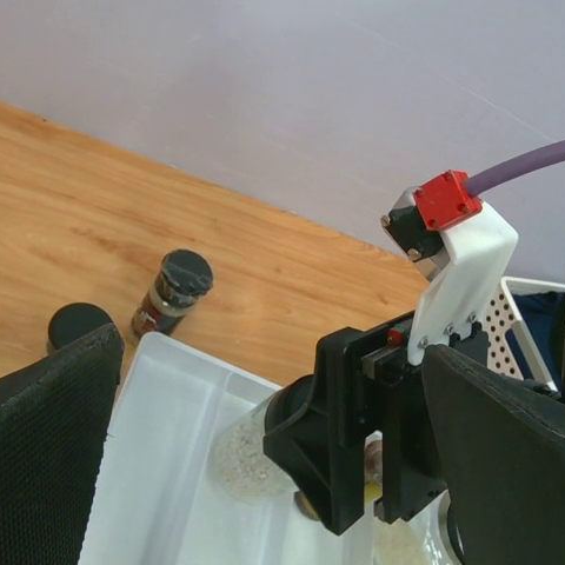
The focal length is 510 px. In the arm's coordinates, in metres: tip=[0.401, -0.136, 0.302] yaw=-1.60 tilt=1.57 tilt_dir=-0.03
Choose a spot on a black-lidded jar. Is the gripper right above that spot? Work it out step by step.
Black-lidded jar: pixel (184, 279)
Spot straight below the gripper: (80, 549)
Gap right in the image ≈ 0.011 m
Gap up in the image ≈ 0.162 m
Image right, in the arm's axes = (cos(yaw), sin(yaw)) = (cos(-1.60), sin(-1.60)) = (-0.029, -1.000)
Image up, in the arm's axes = (-sin(yaw), cos(yaw)) = (1.000, -0.029)
Move = gap right × image right + gap up × image up = 0.011 × (-0.029, -1.000) + 0.162 × (1.000, -0.029) = (0.162, -0.016) m
Goal = tip + move = (0.401, -0.136) + (0.162, -0.016) = (0.563, -0.152) m
Distance to move = √(0.162² + (-0.016)²) = 0.163 m
Lined up (within 0.02 m)? 0.163 ≥ 0.02, so no
